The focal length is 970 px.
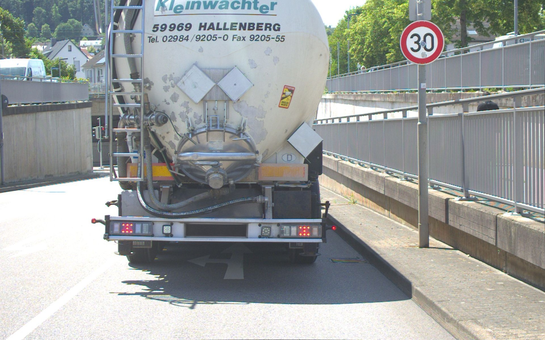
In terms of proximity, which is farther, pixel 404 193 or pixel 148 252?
pixel 404 193

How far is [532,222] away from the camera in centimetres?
980

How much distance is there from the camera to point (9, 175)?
127ft

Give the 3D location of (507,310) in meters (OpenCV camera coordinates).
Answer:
(2.05, 1.23, 8.40)

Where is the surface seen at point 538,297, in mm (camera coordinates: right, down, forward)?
(2469, 1197, 8970)

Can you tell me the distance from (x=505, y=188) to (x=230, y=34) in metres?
3.60

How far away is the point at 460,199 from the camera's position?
13.2m

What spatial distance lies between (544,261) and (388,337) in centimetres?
192

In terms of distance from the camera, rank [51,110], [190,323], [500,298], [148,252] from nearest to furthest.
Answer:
[190,323] < [500,298] < [148,252] < [51,110]

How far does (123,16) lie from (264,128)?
1.92 meters

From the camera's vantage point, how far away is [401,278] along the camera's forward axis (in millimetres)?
11033

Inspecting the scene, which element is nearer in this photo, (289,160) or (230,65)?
(230,65)

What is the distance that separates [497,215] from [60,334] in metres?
5.10

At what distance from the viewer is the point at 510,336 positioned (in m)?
7.22

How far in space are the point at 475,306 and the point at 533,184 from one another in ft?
6.22

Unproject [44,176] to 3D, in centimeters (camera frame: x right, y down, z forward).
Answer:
(-1051, 44, 4529)

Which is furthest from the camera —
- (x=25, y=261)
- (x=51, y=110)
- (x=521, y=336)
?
(x=51, y=110)

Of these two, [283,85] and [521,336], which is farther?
[283,85]

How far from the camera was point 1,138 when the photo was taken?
37728 millimetres

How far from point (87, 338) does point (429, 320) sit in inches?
119

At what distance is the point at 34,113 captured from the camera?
43309 millimetres

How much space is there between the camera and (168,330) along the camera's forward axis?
8.23 metres

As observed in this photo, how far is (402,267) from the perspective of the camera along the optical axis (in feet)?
38.1
